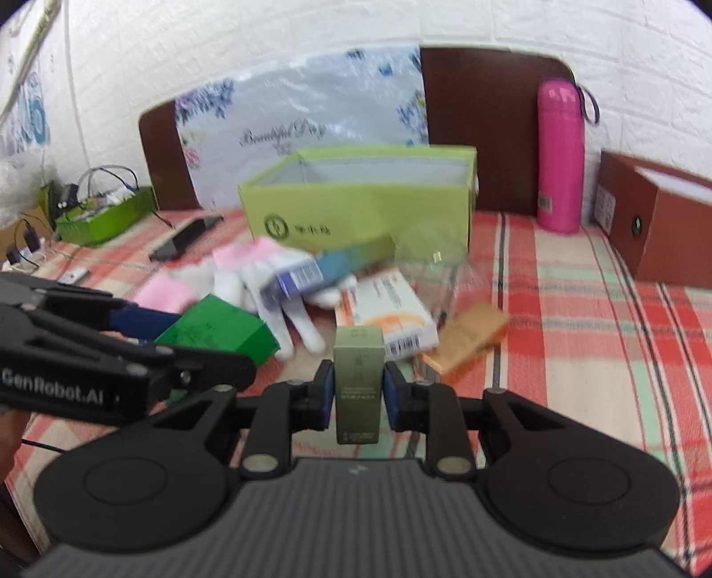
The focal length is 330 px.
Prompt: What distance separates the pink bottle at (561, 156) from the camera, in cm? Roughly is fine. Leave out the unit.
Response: 33

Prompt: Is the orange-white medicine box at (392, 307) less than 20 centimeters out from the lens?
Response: no

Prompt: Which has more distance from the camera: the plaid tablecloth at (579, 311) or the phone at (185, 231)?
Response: phone

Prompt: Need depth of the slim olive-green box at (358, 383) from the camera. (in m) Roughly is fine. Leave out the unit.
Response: 0.13

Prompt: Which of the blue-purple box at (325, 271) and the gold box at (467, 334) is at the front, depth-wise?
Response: gold box

